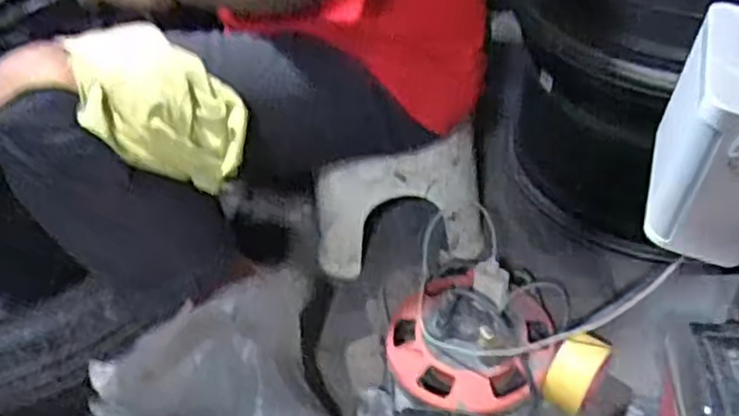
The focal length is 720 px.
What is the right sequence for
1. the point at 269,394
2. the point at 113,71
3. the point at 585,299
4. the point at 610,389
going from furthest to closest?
the point at 585,299, the point at 610,389, the point at 269,394, the point at 113,71

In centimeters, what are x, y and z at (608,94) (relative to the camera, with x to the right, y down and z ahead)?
(29.7, -14.1, 86.6)

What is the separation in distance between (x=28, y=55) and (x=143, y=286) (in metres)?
0.251

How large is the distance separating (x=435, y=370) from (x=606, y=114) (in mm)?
390

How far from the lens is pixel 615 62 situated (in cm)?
85.5

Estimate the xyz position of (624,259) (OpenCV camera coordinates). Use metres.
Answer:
(0.372, 0.075, 1.005)

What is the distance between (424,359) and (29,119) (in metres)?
0.461

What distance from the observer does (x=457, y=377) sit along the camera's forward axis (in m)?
0.811

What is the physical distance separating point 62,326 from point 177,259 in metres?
0.228

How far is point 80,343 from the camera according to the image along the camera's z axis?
2.877ft

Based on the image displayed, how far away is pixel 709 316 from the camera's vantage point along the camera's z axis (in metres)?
0.929

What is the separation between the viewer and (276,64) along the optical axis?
0.717 metres

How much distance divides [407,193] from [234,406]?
1.151 feet

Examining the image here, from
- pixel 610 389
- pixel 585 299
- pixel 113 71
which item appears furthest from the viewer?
pixel 585 299

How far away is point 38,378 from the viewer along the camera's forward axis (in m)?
0.876

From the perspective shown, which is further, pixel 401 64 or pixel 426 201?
pixel 426 201

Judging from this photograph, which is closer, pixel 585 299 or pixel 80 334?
pixel 80 334

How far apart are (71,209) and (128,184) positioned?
0.056m

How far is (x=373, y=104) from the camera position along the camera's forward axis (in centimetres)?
78.0

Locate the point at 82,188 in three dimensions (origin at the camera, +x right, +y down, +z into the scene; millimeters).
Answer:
(-231, -15, 638)

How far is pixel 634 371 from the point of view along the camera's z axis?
952mm

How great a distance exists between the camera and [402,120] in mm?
810

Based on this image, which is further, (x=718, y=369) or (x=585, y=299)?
(x=585, y=299)
